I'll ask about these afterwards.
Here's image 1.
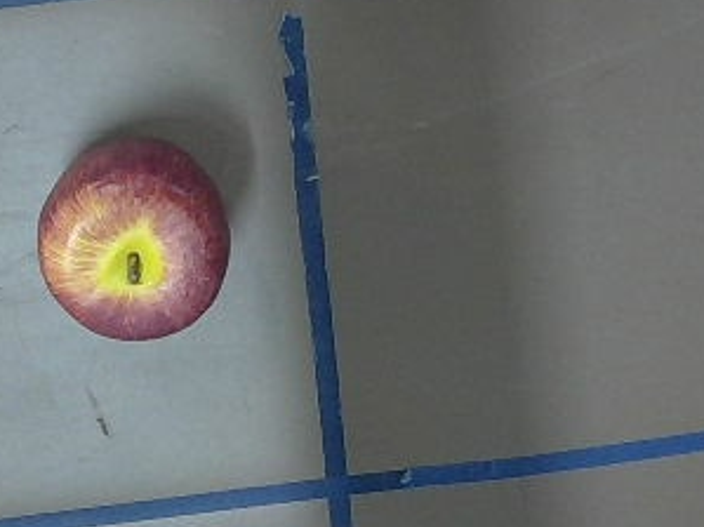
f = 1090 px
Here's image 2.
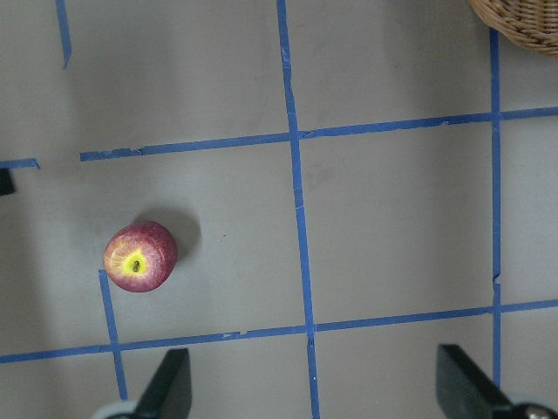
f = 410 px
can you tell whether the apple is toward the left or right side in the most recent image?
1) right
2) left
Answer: 2
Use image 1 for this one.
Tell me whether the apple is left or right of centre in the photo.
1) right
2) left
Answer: 2
